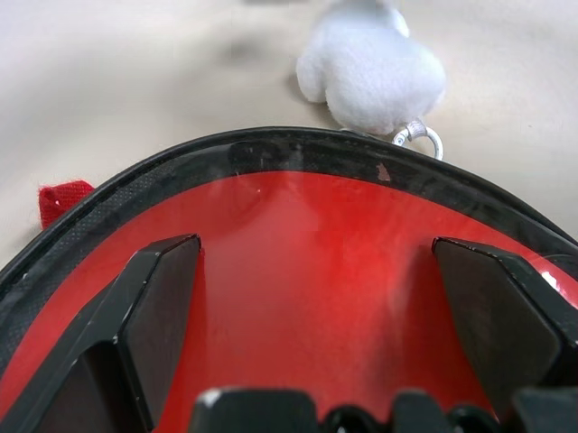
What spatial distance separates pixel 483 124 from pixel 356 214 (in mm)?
82

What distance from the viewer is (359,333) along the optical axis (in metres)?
0.10

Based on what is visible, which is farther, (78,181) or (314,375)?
(78,181)

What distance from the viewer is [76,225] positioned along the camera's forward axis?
0.10 m

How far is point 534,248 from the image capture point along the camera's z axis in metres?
0.10

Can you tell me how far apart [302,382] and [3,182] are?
0.13m

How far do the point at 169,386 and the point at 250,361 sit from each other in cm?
2.1

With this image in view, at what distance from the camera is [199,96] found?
0.530ft

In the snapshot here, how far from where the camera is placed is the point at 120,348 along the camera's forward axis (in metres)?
0.06

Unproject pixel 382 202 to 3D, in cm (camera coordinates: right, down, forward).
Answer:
(3.0, -0.5, 11.8)

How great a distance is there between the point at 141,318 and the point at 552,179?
0.501 feet

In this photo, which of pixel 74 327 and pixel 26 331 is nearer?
pixel 74 327

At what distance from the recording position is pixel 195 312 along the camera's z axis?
0.10m

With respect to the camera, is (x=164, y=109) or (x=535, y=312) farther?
(x=164, y=109)

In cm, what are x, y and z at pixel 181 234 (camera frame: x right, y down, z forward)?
(-3.3, 0.5, 10.7)

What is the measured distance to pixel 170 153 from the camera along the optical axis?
11.8cm

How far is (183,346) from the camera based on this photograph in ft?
0.30
